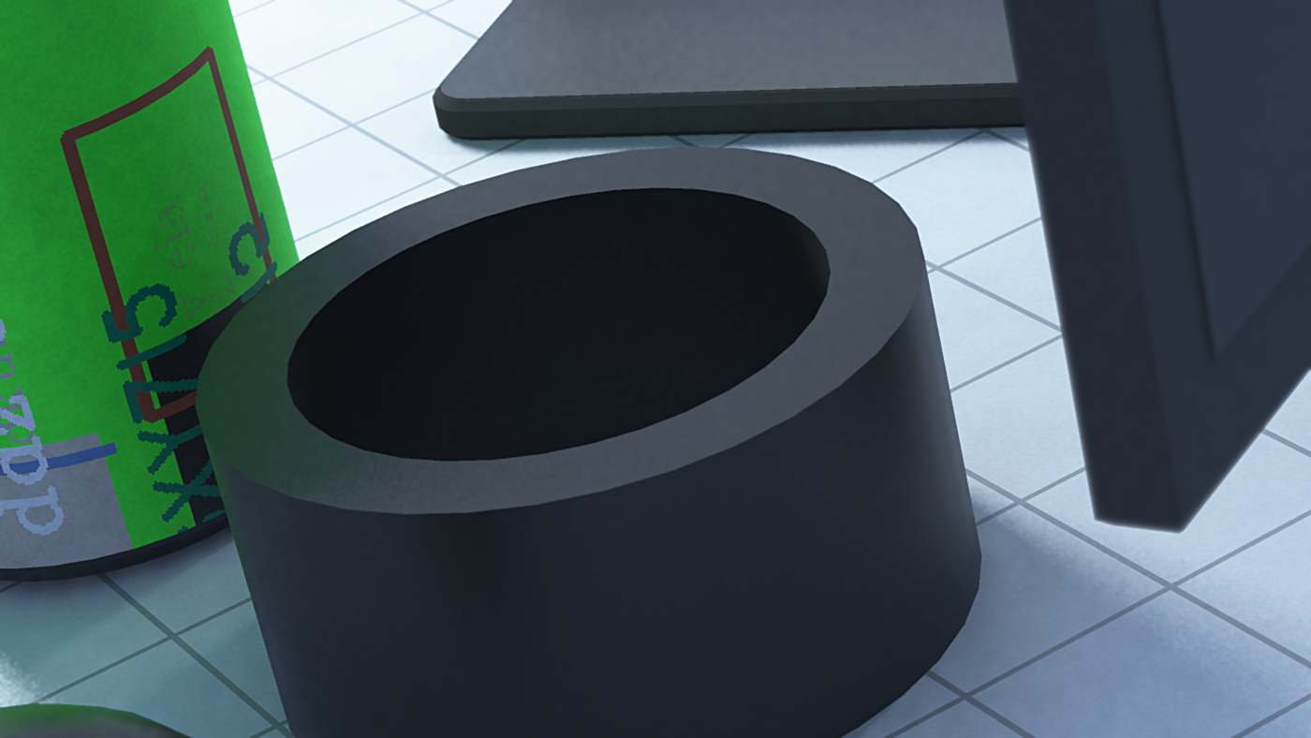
In the depth comparison of the surface at (x=438, y=77) and the surface at (x=15, y=359), the closer one is the surface at (x=15, y=359).
The depth of the surface at (x=1057, y=549) is 22.3 inches.
The real-world distance between the surface at (x=45, y=44) and the surface at (x=1254, y=624) is approximately 7.4 inches.
From the lens, the surface at (x=134, y=361) is about 23.5 inches away.
The range from the camera to the surface at (x=45, y=44) is 22.6 inches.
